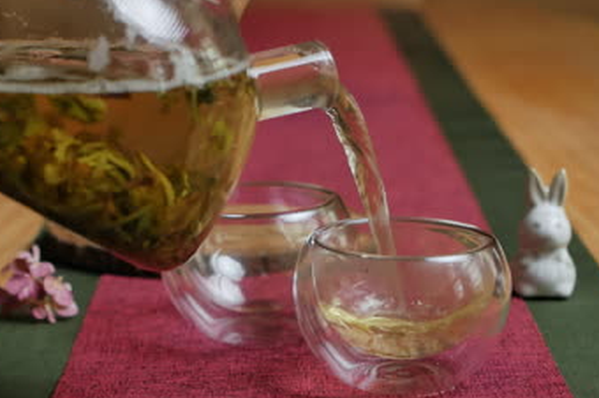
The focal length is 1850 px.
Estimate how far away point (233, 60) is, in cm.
60.9
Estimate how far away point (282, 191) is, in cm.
74.4
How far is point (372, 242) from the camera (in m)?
0.674
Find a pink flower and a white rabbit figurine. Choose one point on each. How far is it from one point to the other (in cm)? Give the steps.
Pink flower: pixel (34, 289), depth: about 73.3 cm
White rabbit figurine: pixel (545, 243), depth: about 76.0 cm
Gap in the image plane: about 20.7 cm
Depth gap = 76.0 - 73.3 = 2.7 cm
Total distance = sqrt(gap in the image plane^2 + depth gap^2) = sqrt(20.7^2 + 2.7^2) = 20.9 cm
